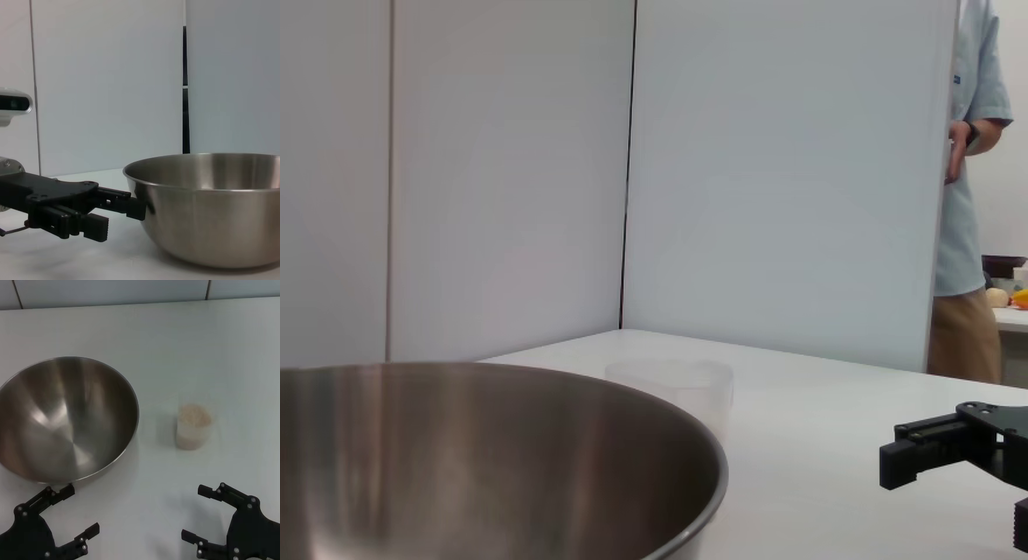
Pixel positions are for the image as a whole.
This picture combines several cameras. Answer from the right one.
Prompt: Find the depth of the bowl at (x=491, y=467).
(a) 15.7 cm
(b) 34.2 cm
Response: b

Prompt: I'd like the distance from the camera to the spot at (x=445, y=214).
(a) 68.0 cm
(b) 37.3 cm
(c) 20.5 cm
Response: a

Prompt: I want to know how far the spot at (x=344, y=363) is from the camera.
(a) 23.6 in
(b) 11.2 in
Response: a

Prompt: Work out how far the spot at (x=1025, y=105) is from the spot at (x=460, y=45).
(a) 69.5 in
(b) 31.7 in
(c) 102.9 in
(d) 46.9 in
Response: a

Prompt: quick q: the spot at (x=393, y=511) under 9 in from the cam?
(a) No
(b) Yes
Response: a

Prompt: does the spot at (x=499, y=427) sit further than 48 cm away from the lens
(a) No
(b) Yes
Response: a

